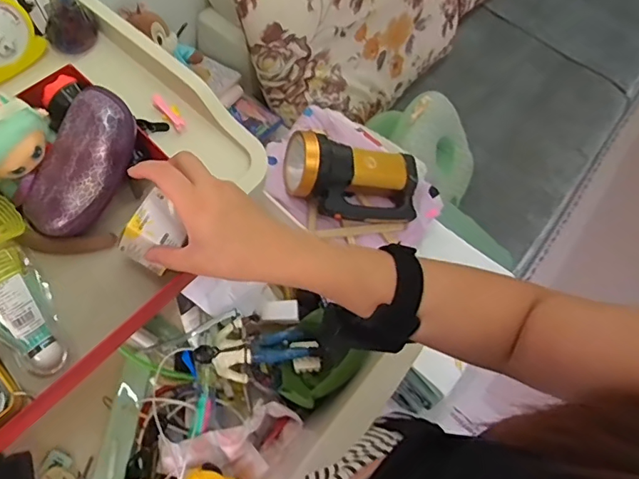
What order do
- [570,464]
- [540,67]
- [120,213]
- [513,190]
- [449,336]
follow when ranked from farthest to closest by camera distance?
[540,67] > [513,190] > [120,213] > [449,336] > [570,464]

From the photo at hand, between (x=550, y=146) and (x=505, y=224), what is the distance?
25.6 centimetres

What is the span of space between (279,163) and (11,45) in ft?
1.39

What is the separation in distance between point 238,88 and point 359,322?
688 mm

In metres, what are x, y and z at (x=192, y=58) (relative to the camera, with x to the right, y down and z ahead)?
(-0.252, -0.360, 0.900)

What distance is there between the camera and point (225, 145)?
561 mm

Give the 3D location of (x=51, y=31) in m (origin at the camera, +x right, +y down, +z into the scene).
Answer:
(-0.335, -0.261, 0.533)

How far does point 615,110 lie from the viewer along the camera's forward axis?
1.44 meters

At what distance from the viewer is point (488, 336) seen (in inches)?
16.79

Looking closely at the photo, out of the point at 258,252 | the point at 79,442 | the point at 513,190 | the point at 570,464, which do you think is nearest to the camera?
the point at 570,464

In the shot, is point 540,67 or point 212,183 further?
point 540,67

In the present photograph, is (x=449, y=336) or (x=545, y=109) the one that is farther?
(x=545, y=109)

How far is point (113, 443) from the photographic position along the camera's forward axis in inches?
22.89

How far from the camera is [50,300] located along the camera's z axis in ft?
1.44

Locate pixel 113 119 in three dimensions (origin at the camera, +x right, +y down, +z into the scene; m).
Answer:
(-0.183, -0.106, 0.399)

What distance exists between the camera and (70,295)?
452mm

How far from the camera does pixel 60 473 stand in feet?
1.82

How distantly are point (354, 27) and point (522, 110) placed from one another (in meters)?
0.58

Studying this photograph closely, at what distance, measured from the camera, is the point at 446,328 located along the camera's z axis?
432 millimetres

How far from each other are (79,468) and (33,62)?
0.50 metres

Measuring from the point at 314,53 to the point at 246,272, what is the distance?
27.44 inches

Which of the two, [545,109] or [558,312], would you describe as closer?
[558,312]

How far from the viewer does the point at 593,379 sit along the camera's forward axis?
35.6 cm
